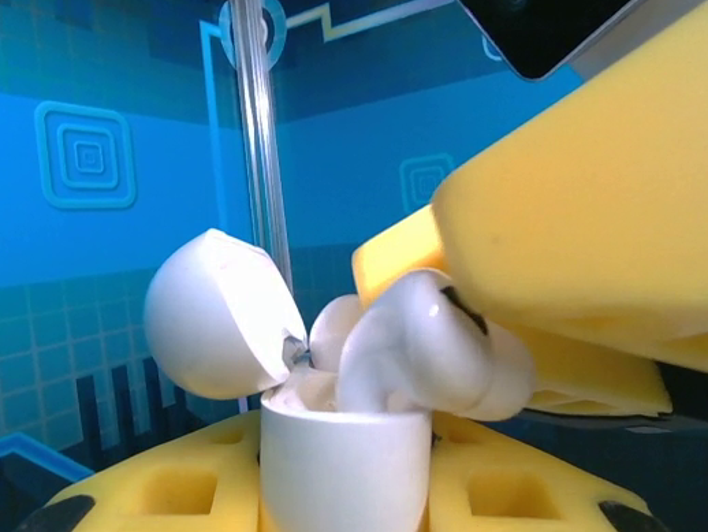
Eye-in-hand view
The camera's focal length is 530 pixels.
- What's the distance to point [679, 404] from the camera position? [cm] Reply in plain English.
- It's 9.2 cm away.
- Determine whether point [10, 67] or point [613, 480] is closer to the camera. Reply in plain English.
- Point [10, 67].
- How far back from the lens is point [186, 214]? [cm] Reply in plain English.
- Somewhere near 69.9 cm.
